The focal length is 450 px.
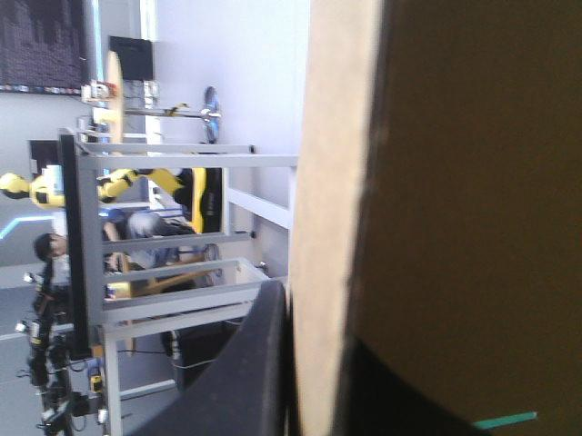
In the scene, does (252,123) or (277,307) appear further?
(252,123)

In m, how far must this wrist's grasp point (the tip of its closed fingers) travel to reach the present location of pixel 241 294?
1.21

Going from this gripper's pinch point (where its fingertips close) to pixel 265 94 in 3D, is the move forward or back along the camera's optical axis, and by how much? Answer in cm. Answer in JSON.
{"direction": "forward", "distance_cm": 164.4}

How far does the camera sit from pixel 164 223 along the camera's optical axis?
2170mm

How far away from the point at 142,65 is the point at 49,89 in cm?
72.9

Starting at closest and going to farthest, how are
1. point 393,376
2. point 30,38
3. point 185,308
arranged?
point 393,376
point 185,308
point 30,38

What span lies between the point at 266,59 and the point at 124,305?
40.96 inches

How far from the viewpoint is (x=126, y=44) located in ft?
10.85

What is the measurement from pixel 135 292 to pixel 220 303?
842mm

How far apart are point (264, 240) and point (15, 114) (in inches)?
100.30

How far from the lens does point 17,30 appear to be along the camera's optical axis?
3217 millimetres

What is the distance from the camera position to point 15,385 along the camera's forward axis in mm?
2948

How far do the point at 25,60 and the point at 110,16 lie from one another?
2.266 feet

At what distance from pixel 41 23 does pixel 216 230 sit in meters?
2.34

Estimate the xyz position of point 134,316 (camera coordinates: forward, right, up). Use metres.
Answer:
(1.194, -0.404, -0.320)

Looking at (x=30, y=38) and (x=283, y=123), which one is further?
(x=30, y=38)

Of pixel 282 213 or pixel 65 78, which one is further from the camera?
pixel 65 78

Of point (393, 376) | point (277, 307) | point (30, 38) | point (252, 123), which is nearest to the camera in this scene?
point (393, 376)

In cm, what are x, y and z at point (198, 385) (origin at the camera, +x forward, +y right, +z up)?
(7.2, -1.4, -3.0)

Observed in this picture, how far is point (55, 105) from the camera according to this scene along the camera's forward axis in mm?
3438

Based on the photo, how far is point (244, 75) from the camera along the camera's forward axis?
1.93 meters

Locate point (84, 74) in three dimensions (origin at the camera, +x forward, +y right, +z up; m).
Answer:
(3.450, -1.545, 0.921)

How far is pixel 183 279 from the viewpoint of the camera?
80.02 inches

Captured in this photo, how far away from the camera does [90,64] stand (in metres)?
3.45

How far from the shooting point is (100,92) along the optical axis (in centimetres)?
202.3

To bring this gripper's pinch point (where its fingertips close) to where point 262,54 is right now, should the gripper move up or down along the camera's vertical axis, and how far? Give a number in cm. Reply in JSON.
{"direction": "up", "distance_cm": 58.6}

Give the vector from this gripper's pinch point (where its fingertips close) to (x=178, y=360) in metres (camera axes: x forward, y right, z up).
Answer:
(1.890, -0.484, -0.701)
